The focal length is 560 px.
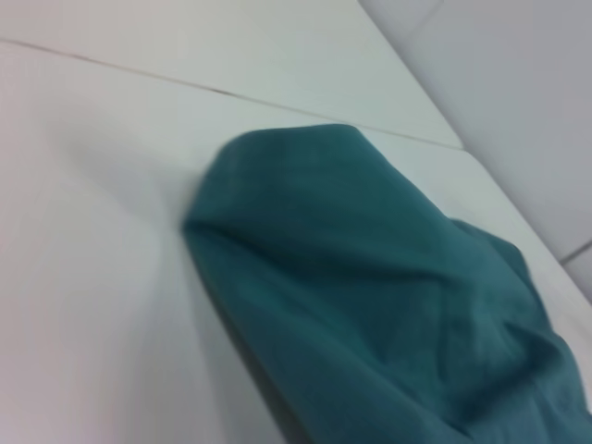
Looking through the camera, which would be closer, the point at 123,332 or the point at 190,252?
the point at 123,332

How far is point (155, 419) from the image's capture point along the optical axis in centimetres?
21.5

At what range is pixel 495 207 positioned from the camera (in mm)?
688

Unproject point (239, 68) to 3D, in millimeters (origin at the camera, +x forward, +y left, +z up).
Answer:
(457, 41, 127)

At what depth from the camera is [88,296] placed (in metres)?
0.229

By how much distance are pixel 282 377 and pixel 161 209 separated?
10.5 centimetres

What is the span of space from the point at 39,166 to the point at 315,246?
0.469ft

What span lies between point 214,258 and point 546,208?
582mm

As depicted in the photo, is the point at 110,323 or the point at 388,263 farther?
the point at 388,263

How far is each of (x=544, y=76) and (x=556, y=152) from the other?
0.099m

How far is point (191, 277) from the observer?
0.274m

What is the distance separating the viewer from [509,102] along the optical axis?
760mm

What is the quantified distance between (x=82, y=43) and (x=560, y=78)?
0.606m

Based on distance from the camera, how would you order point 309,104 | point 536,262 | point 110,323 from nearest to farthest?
point 110,323 < point 309,104 < point 536,262

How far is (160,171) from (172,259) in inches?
2.38

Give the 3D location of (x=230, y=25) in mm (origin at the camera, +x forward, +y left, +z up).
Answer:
(500, 52, 177)

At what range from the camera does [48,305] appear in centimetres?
21.5

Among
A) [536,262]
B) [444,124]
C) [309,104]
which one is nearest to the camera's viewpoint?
[309,104]

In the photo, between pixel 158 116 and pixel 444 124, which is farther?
pixel 444 124

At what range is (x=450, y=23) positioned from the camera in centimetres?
80.9

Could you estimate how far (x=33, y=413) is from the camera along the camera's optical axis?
0.188 meters

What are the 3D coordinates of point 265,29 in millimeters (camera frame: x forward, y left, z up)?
(553, 23, 193)

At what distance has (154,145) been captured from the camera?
320 millimetres
